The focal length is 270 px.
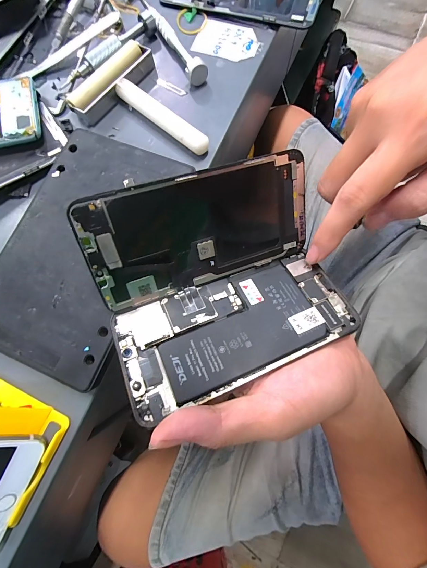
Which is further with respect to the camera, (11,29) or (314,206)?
(314,206)

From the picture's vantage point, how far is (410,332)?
0.915 ft

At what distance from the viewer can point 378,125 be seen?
151 millimetres

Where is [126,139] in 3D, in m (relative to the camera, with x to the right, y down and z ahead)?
(-0.076, -0.127, 0.229)

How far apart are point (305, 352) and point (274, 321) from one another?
0.027m

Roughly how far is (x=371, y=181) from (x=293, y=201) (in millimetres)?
50

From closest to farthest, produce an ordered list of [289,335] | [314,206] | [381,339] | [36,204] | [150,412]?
[150,412]
[289,335]
[36,204]
[381,339]
[314,206]

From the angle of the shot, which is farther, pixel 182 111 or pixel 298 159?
pixel 182 111

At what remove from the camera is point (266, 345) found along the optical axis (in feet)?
0.560

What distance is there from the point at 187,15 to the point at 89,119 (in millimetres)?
144

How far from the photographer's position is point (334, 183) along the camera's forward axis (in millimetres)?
182

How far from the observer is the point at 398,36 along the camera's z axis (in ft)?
3.675

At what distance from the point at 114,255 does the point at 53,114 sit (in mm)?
179

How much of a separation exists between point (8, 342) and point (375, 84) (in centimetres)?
28.8

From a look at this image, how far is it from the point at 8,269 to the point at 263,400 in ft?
0.650

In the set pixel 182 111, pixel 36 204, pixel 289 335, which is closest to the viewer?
pixel 289 335

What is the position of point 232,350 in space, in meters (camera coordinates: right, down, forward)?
(0.012, 0.042, 0.167)

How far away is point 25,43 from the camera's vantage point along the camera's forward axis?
0.814 ft

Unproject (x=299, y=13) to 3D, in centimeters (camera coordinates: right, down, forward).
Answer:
(7.8, -24.5, 23.6)

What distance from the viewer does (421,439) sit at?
21.8 cm

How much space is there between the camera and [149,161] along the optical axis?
0.205m

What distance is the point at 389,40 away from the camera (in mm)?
1113

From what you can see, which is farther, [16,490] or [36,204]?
[36,204]
